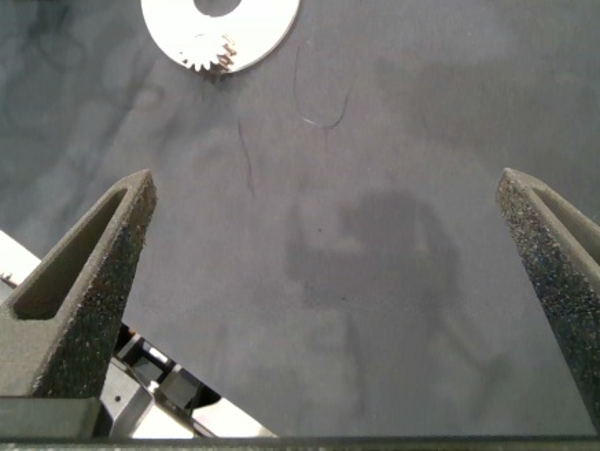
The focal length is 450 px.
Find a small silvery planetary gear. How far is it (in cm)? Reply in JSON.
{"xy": [210, 51], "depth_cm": 34.8}
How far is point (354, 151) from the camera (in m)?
0.35
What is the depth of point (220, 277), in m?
0.38
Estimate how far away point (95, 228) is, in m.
0.10
